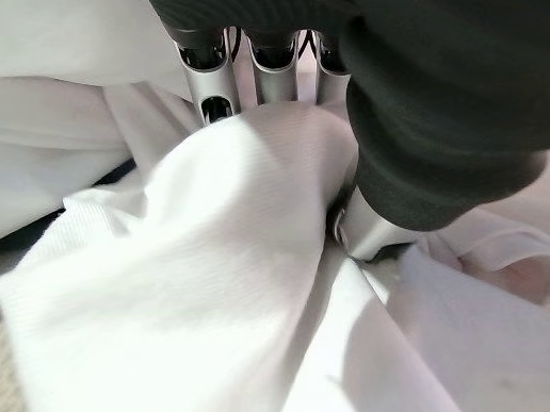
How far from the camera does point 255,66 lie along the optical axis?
91 mm

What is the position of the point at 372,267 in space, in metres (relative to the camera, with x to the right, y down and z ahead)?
(0.026, 0.017, 0.086)

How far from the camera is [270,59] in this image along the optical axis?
3.45 inches

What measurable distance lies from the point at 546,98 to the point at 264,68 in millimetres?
64

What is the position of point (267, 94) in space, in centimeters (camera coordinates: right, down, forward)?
(-0.2, -3.2, 9.4)

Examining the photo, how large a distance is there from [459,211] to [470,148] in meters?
0.018

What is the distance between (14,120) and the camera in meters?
0.120

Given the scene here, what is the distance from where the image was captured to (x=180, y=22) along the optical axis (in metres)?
0.069

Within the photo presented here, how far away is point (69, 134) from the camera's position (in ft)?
0.422

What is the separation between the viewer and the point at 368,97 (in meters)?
0.062

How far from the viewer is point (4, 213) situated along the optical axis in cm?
12.9

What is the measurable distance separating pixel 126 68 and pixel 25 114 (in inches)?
1.51

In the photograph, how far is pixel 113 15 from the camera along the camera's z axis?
4.28 inches

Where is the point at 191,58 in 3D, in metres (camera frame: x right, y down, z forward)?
(-0.021, -0.037, 0.086)

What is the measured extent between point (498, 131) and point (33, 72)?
137 mm

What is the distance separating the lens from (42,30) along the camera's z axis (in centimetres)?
10.7

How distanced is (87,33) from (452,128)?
11.4 centimetres
